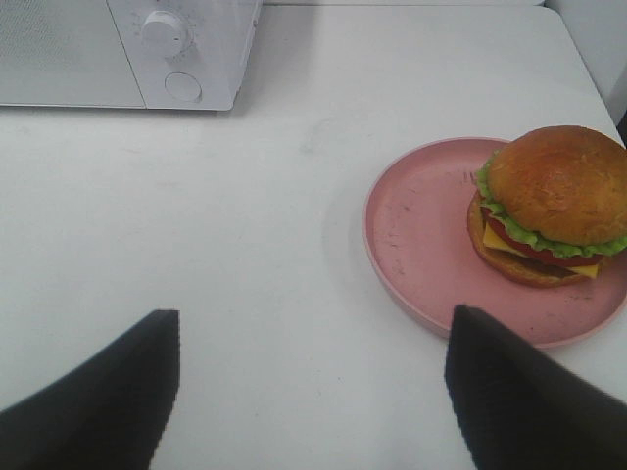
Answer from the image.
What direction, left or right, puts the gripper in line with the round pink plate at (421, 244)? Right
How far in the gripper's pointing direction does the round pink plate at (421, 244) lie beyond the fingertips, in cm? 27.6 cm
